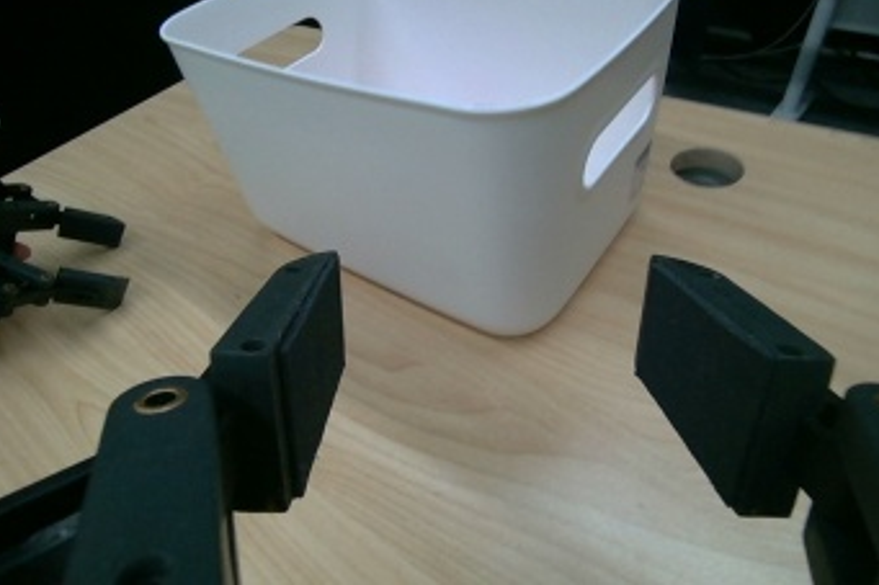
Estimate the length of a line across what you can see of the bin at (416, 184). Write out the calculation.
Physical size: about 24.9 cm
Edges: (225, 152), (648, 152)
Apparent size = 648 - 225 = 423 px
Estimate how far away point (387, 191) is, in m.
0.270
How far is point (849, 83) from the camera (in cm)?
161.7
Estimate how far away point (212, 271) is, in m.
0.388
